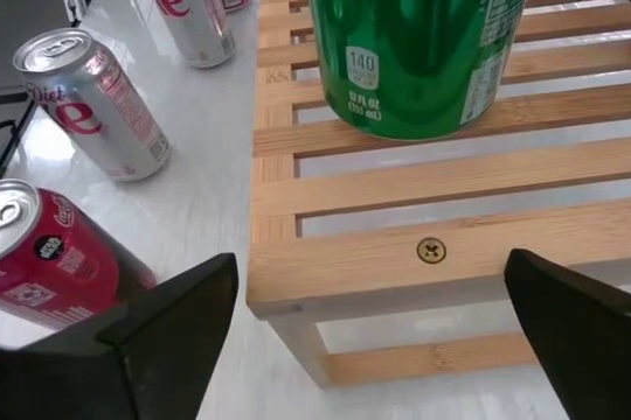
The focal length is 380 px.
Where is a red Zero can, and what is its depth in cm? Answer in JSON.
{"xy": [54, 272], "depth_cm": 19.8}
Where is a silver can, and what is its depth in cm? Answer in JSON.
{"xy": [205, 22], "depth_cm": 41.1}
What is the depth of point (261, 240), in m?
0.13
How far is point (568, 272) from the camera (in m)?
0.09
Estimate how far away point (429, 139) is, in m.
0.14
